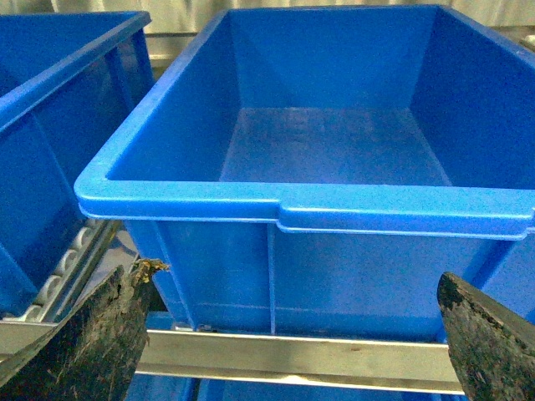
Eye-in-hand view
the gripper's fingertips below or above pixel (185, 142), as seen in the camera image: below
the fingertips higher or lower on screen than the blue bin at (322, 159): lower
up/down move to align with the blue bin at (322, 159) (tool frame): down by 125 mm
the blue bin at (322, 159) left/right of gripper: right
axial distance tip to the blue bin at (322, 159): 396 mm
